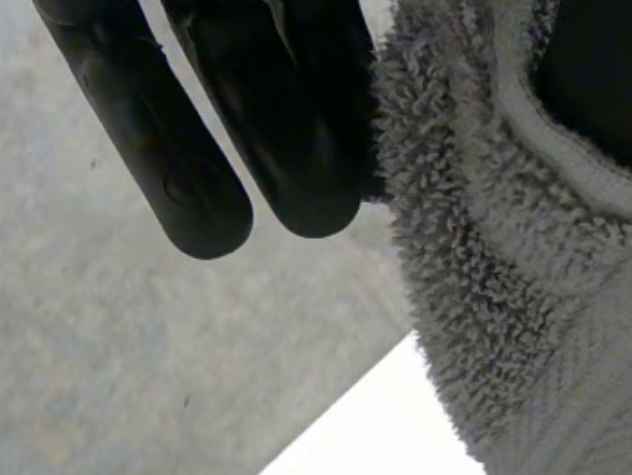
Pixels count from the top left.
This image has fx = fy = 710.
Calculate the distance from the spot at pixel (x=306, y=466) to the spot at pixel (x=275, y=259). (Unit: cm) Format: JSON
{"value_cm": 19.4}
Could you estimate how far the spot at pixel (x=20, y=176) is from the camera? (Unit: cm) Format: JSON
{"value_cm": 62.4}
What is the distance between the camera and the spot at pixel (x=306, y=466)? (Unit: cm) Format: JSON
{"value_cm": 63.0}
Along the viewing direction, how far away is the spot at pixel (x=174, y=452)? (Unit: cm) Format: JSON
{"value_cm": 66.4}
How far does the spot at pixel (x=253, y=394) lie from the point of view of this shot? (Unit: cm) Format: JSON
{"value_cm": 68.6}
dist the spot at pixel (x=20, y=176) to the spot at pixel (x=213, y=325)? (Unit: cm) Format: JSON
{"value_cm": 20.9}
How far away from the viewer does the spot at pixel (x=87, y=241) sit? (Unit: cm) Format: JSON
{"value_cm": 64.0}
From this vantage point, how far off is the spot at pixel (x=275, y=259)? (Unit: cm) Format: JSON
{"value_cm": 69.0}
